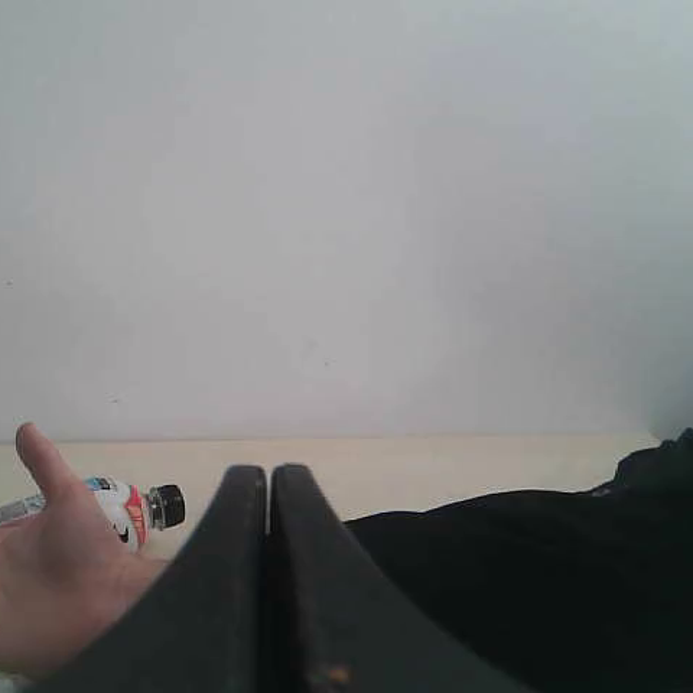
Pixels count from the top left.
does the tool need to go right to center on the bottle at pixel (133, 511)
Write 1 for yes and 0 for no.
Answer: 0
Tell me the distance from the viewpoint to the bottle at pixel (133, 511). Reply in plain English.
Answer: The bottle at pixel (133, 511) sits about 497mm away.
In the end effector frame, what up/down move lines me up with the bottle at pixel (133, 511)? Reply in plain English.
Answer: 228mm down in the wrist view.
